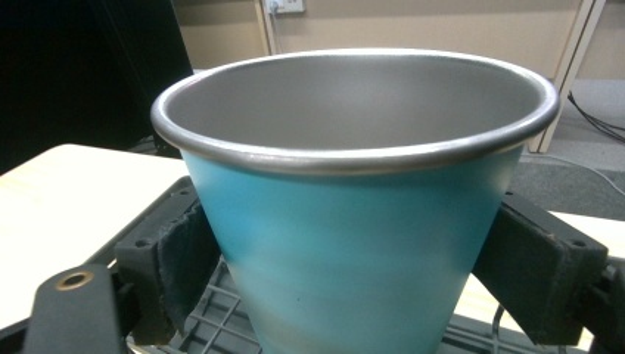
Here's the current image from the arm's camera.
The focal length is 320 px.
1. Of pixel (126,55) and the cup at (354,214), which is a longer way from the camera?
Pixel (126,55)
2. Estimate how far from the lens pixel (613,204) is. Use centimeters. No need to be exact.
112 cm
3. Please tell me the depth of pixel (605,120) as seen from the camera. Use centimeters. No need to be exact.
150 cm
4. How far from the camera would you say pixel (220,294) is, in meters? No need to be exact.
0.21 m
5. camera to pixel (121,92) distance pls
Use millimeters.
1256 mm
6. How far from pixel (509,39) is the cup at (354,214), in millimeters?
1410 mm
